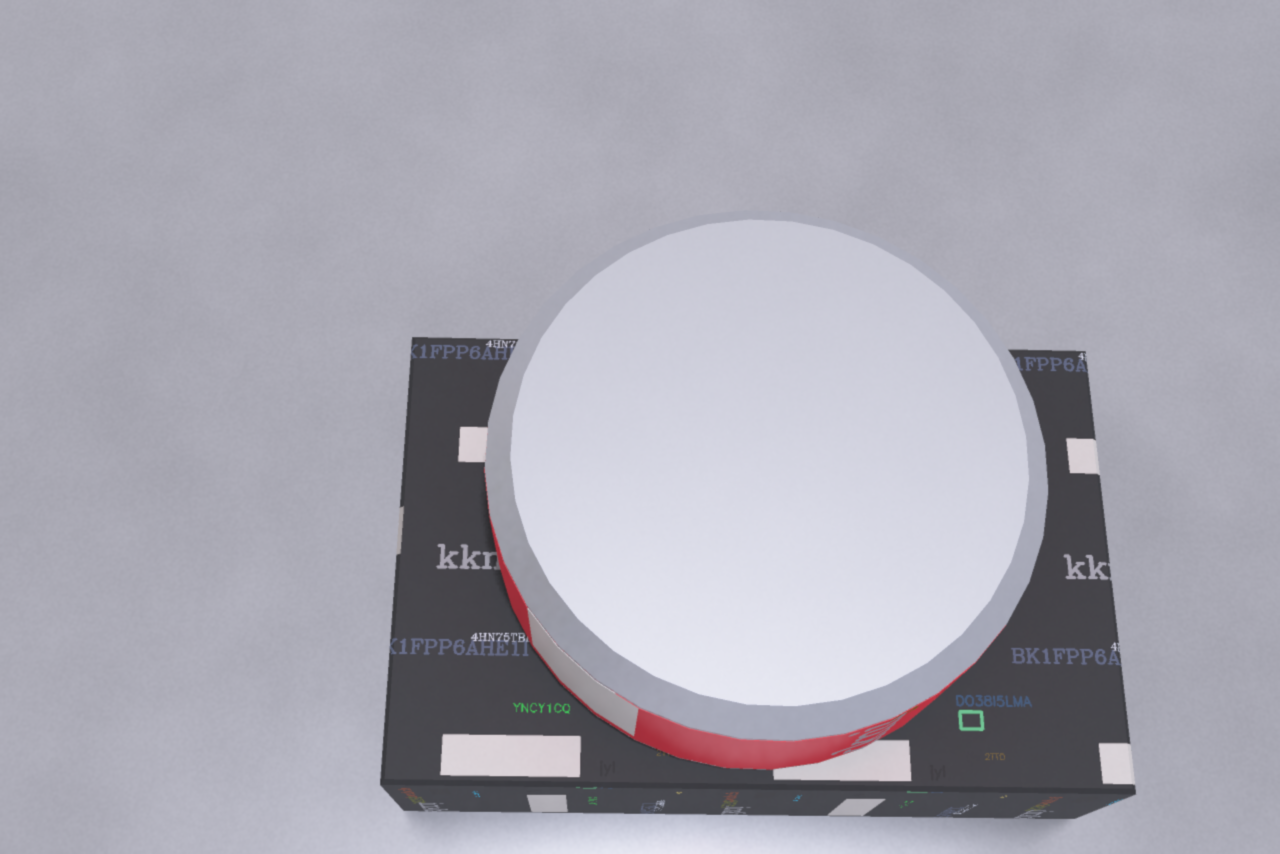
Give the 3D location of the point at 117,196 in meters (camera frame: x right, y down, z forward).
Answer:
(-0.110, -0.048, 0.309)

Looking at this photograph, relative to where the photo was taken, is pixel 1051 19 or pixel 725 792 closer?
pixel 725 792

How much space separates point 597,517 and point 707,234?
50mm

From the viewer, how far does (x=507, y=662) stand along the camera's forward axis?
0.241m

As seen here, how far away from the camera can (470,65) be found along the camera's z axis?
324mm

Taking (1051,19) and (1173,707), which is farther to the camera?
(1051,19)

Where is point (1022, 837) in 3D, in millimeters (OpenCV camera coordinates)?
(69, 74, 267)

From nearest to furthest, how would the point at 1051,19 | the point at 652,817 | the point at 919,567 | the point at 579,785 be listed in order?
the point at 919,567 < the point at 579,785 < the point at 652,817 < the point at 1051,19

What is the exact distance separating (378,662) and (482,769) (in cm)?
4.8

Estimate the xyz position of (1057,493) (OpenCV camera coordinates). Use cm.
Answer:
(7.2, 1.1, 25.5)

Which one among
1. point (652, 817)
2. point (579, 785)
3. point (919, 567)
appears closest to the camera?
point (919, 567)

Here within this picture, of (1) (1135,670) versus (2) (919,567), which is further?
(1) (1135,670)

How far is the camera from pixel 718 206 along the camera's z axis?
0.313 m

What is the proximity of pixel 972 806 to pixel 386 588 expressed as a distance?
11.4 centimetres

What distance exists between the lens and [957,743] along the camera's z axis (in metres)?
0.238

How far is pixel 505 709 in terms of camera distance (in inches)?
9.37

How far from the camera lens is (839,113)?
32.3 centimetres

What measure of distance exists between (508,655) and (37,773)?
9.3 cm

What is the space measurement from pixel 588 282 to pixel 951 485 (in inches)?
2.48

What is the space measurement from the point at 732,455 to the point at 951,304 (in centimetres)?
4.3

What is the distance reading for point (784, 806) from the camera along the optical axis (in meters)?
0.254

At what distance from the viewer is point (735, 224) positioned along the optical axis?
232mm

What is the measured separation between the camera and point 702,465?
217 mm
